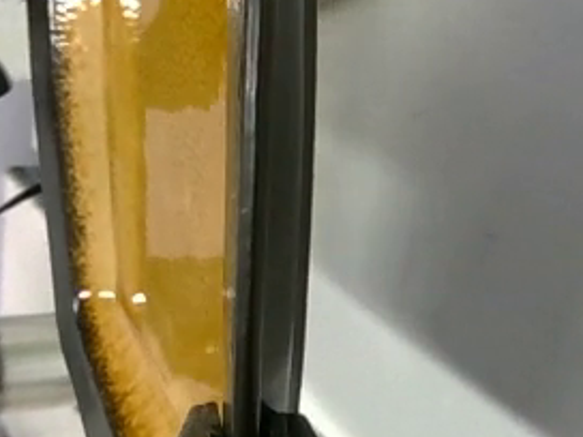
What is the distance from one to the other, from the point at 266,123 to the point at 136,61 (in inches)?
4.12

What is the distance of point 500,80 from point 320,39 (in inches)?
4.21

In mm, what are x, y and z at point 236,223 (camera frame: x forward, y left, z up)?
(122, 8, -1)

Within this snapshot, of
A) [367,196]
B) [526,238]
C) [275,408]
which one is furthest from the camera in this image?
[367,196]

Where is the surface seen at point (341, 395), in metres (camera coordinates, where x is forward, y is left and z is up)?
(0.344, -0.021, -0.073)

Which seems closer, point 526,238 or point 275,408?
point 275,408

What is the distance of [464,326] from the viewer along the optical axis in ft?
0.92

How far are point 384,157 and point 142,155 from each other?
12.5 centimetres

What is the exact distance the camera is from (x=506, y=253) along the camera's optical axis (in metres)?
0.27

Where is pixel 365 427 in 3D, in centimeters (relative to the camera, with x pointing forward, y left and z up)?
(33.0, -2.9, -8.3)

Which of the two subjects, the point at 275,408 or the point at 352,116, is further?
the point at 352,116

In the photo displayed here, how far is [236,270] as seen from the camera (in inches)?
4.81

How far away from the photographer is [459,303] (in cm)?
28.4

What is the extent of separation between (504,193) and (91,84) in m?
0.13

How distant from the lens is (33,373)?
0.53 m

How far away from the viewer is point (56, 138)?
247 mm

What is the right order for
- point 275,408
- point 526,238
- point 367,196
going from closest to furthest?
point 275,408
point 526,238
point 367,196

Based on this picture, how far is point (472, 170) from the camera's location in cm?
27.9

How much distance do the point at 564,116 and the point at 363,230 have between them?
0.10 metres

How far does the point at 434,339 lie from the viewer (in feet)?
0.97

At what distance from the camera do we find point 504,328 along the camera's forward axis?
0.27 meters

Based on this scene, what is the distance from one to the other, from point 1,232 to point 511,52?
684 millimetres
